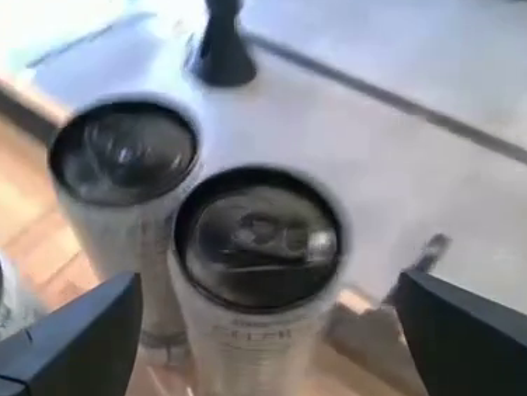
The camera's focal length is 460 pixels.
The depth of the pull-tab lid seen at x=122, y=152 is 16.3 centimetres.
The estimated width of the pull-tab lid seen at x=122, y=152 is 5.1 centimetres.
